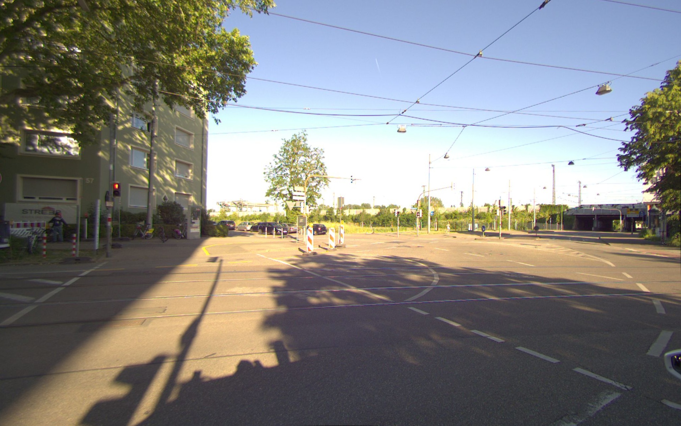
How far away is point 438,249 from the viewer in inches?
700

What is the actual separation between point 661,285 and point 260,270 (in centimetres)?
1041

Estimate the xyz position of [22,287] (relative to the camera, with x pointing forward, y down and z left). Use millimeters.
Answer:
(7420, 1459, 6824)

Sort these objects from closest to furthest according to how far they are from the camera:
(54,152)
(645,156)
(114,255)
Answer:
(114,255) < (54,152) < (645,156)

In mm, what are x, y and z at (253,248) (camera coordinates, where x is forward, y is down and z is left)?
(17516, 1586, 4506)

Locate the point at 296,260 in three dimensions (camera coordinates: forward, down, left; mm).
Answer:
(12715, 1557, 1692)

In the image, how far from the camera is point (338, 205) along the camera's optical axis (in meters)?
21.0

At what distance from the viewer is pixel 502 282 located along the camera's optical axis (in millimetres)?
8771

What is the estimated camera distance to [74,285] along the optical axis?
7737mm

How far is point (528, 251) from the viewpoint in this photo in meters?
17.0

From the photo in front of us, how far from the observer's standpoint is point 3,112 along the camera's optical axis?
2139 cm

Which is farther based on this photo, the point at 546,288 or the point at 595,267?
the point at 595,267

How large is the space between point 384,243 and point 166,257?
41.1 ft

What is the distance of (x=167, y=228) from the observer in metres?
25.5

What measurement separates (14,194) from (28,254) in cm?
1233

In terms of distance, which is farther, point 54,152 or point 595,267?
point 54,152

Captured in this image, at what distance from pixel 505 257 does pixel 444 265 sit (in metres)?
3.84

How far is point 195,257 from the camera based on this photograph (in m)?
13.9

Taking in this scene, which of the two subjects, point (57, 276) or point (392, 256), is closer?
point (57, 276)

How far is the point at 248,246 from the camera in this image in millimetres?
18080

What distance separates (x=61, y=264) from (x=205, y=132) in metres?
28.3

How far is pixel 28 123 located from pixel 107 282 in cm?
2119

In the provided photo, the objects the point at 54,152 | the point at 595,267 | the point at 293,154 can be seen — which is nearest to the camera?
the point at 595,267
